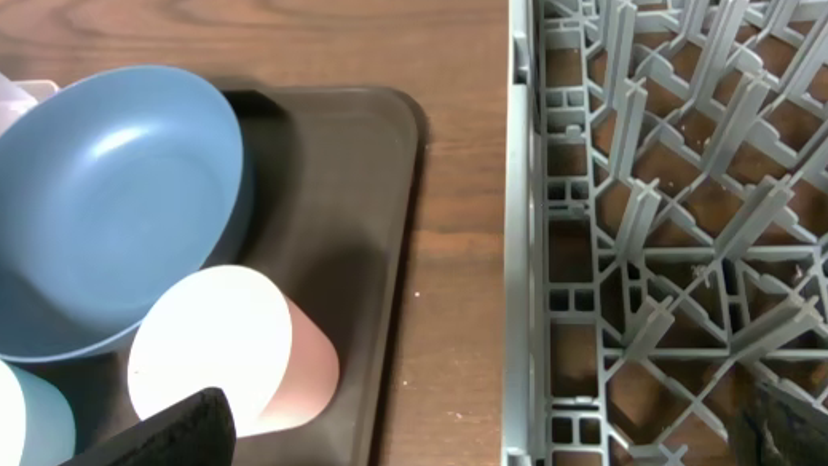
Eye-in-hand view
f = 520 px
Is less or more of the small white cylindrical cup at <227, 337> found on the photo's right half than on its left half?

less

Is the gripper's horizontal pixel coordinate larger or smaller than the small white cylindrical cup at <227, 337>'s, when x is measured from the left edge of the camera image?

larger

